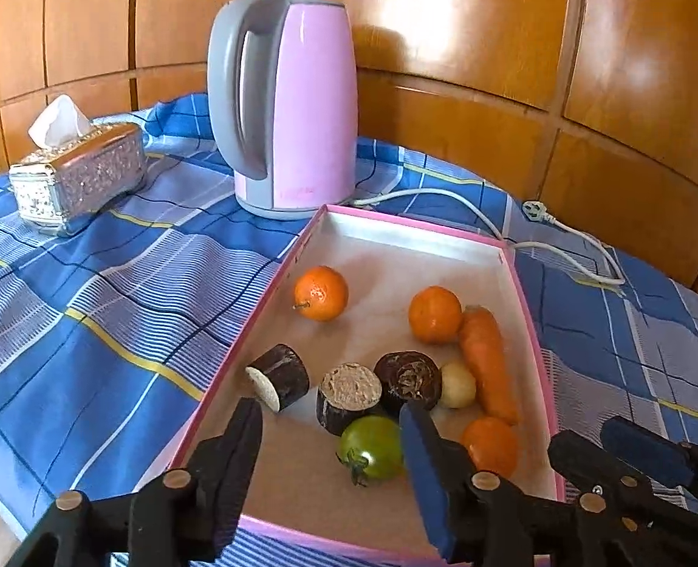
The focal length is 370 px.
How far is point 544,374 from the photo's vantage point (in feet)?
0.681

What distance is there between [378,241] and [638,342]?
30.3cm

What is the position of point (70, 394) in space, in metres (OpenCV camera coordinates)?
(-0.173, 0.067, 0.178)

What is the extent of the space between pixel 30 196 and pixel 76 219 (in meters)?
0.074

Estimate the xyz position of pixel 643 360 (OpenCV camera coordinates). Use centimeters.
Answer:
(30.1, 7.0, 28.5)

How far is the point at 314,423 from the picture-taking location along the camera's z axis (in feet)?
0.636

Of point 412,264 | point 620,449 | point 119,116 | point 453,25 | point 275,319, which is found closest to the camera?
point 620,449

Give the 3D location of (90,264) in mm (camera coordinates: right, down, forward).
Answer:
(-237, -21, 285)

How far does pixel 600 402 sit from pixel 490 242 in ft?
0.586

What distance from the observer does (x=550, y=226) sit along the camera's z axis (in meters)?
0.471

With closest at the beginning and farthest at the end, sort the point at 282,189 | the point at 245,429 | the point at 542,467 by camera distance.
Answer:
the point at 245,429, the point at 542,467, the point at 282,189

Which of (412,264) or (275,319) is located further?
(412,264)

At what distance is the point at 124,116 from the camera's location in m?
0.602

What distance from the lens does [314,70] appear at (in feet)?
1.015

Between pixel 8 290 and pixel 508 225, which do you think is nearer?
pixel 8 290

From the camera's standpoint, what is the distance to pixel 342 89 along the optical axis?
0.340 m

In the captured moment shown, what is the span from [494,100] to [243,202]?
37.0 cm

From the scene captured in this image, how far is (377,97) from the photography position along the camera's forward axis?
1.646 ft

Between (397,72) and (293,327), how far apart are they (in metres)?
0.417

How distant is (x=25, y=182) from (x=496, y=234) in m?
0.575

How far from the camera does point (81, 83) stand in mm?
602

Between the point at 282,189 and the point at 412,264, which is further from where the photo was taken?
the point at 282,189

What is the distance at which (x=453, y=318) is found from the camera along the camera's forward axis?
24.4 cm
